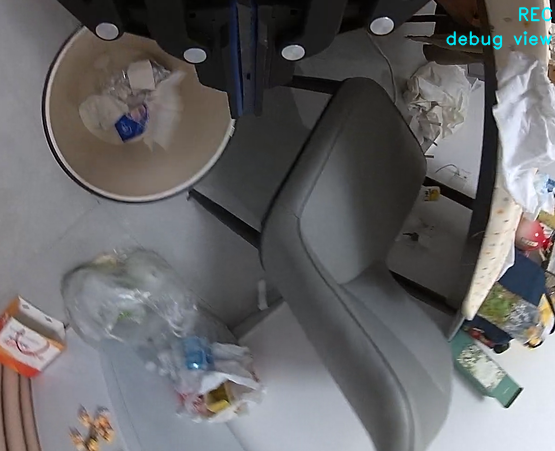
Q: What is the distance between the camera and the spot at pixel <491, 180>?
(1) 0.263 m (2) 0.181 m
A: 1
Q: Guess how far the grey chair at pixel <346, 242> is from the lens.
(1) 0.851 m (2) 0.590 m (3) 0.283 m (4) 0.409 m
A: 2
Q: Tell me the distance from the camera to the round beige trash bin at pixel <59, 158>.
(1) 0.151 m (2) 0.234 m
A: 2
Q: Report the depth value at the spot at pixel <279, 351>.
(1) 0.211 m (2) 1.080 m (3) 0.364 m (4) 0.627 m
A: 2
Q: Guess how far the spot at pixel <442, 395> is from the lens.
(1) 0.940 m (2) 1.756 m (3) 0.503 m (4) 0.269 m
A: 3
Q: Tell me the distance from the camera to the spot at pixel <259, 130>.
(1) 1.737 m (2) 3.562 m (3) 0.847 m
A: 3
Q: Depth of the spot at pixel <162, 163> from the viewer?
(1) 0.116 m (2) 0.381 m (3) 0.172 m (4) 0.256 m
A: 2
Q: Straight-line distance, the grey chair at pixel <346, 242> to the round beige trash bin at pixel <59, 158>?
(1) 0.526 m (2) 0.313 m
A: 1
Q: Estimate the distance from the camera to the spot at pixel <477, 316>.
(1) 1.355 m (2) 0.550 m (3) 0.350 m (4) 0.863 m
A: 2
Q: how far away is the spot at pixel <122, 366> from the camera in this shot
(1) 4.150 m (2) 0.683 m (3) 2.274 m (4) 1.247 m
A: 2
